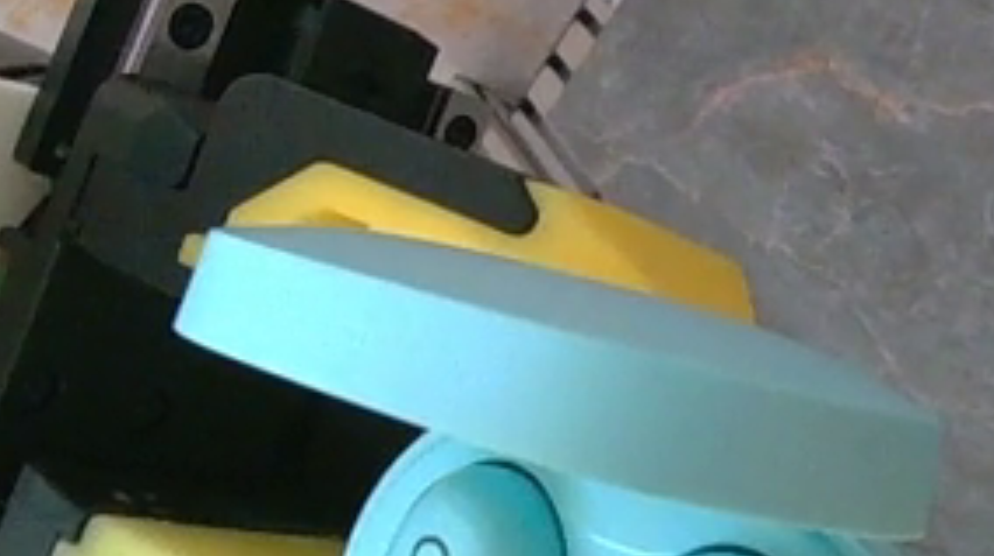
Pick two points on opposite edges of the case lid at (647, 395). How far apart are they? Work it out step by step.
True span ≈ 5.2 cm
Opposite edges: (194, 279), (936, 470)
Apparent span = √((936 − 194)² + (470 − 279)²) = 766 px
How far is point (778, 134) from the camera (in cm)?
58.2
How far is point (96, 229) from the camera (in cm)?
15.0
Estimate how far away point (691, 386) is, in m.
0.079
